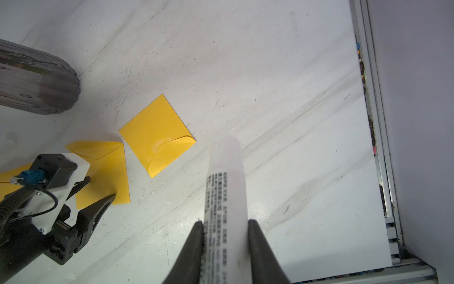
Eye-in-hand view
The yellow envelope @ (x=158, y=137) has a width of 11.0 cm.
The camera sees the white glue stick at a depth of 7.0 cm.
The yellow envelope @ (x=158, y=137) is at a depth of 31.1 cm.
